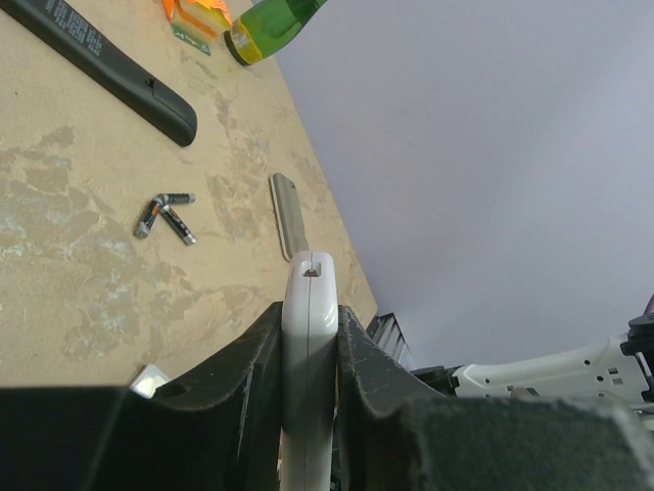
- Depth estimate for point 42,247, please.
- Roughly 248 mm.
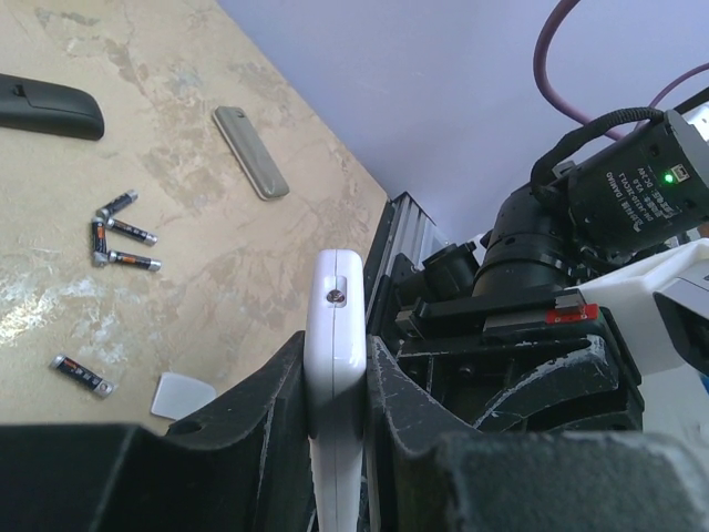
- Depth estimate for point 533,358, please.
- Roughly 180 mm.
